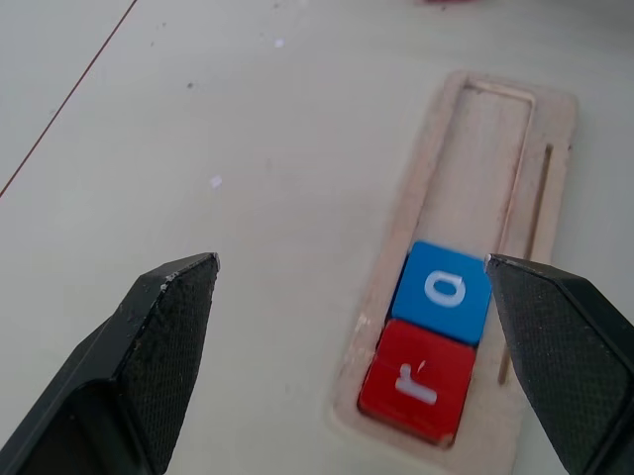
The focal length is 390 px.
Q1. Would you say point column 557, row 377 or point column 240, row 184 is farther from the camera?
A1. point column 240, row 184

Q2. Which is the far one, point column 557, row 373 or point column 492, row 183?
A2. point column 492, row 183

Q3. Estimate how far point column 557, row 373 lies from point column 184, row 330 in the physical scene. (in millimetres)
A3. 72

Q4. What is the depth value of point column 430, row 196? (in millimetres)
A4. 163

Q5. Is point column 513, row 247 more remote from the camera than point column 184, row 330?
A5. yes

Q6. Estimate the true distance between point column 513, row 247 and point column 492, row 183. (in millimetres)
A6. 30

